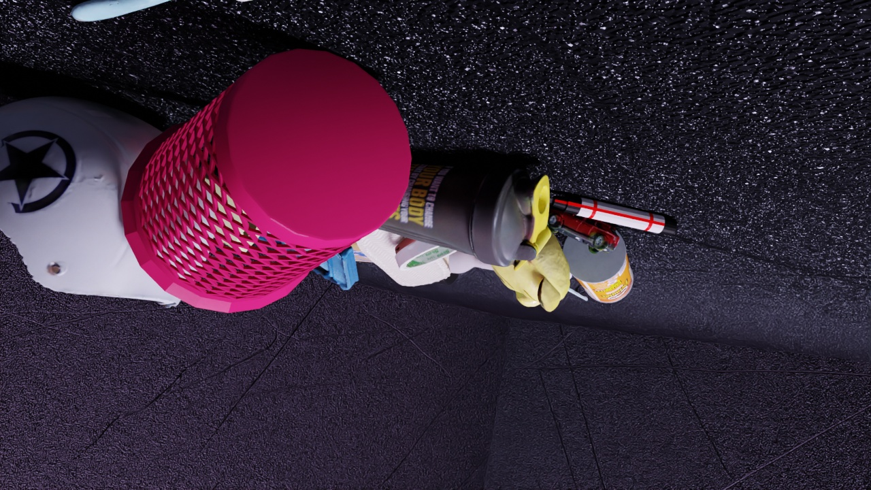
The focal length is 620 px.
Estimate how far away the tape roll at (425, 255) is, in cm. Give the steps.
Opposite edges: (396, 263), (456, 251)
True size across the view ~ 7.4 cm
Size in pixels = sqrt((456 - 396)**2 + (263 - 251)**2) = 61 px
Depth = focal length * true size / size in pixels = 620 * 7.4 / 61 = 75.2 cm
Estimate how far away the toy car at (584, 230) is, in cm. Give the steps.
Opposite edges: (548, 223), (619, 242)
True size across the view ~ 8.5 cm
Size in pixels = sqrt((619 - 548)**2 + (242 - 223)**2) = 73 px
Depth = focal length * true size / size in pixels = 620 * 8.5 / 73 = 72.2 cm
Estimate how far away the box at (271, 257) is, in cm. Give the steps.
Opposite edges: (189, 183), (358, 280)
True size across the view ~ 27.0 cm
Size in pixels = sqrt((358 - 189)**2 + (280 - 183)**2) = 195 px
Depth = focal length * true size / size in pixels = 620 * 27.0 / 195 = 85.8 cm
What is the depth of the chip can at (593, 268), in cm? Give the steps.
Opposite edges: (570, 269), (631, 269)
True size across the view ~ 8.4 cm
Size in pixels = 631 - 570 = 61 px
Depth = focal length * true size / size in pixels = 620 * 8.4 / 61 = 85.4 cm
